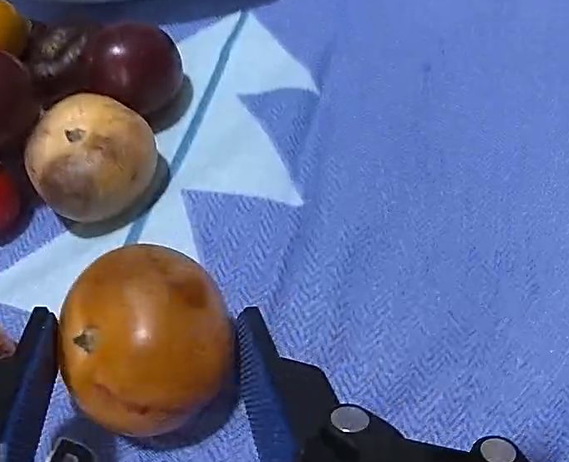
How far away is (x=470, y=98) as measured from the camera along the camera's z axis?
0.180m

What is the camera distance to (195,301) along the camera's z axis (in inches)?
4.21

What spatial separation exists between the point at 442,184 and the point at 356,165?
2.9cm

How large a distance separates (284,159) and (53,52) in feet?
0.356

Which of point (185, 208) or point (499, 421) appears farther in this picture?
point (185, 208)

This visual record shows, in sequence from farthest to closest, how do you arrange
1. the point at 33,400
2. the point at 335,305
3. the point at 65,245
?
the point at 65,245 → the point at 335,305 → the point at 33,400

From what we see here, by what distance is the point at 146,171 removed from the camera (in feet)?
0.503

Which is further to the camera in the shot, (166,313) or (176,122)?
(176,122)

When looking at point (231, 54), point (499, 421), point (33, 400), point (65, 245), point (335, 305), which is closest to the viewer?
point (33, 400)

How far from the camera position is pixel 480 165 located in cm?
16.1

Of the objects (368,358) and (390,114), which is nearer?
(368,358)

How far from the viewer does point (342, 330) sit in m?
0.133

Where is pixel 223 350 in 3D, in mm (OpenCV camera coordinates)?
(-13, 26, 110)

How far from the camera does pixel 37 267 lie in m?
0.153

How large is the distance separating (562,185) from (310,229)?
8.7 cm

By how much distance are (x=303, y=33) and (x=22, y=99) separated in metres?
0.122

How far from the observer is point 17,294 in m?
0.147

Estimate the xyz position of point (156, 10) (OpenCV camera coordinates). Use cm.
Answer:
(-6.0, -11.0, 23.4)

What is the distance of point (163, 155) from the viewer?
177mm

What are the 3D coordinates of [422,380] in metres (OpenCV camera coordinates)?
(0.036, 0.037, 0.124)

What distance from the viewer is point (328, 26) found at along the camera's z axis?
0.213 meters

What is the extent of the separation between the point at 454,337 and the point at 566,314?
0.116 ft

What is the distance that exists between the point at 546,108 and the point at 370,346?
115 mm
